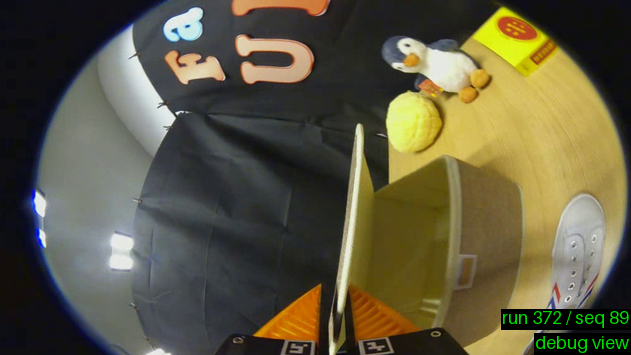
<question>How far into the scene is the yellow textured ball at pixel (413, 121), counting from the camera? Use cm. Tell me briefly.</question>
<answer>Roughly 41 centimeters from the viewpoint.</answer>
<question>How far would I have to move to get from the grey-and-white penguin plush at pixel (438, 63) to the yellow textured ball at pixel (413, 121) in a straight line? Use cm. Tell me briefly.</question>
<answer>That's roughly 17 centimeters.</answer>
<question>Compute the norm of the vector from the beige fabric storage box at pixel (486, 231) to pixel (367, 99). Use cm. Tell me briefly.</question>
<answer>Somewhere around 84 centimeters.</answer>
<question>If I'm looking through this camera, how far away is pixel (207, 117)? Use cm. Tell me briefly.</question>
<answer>I'd estimate 115 centimeters.</answer>
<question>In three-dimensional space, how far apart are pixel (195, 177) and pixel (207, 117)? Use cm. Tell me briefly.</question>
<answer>It comes to 48 centimeters.</answer>
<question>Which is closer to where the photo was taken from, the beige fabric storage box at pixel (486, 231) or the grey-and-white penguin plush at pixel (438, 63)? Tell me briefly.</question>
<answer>The beige fabric storage box sits closer.</answer>
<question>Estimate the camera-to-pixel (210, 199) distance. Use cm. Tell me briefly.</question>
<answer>It's about 92 centimeters away.</answer>
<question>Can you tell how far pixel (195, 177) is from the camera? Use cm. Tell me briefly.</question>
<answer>I'd estimate 97 centimeters.</answer>
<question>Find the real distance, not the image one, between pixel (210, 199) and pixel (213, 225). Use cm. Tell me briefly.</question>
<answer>Around 15 centimeters.</answer>
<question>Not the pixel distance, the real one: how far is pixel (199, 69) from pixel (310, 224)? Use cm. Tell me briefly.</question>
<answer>My estimate is 102 centimeters.</answer>
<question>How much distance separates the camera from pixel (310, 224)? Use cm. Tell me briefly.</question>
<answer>Somewhere near 87 centimeters.</answer>
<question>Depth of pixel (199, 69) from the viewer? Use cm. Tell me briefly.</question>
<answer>74 centimeters from the camera.</answer>
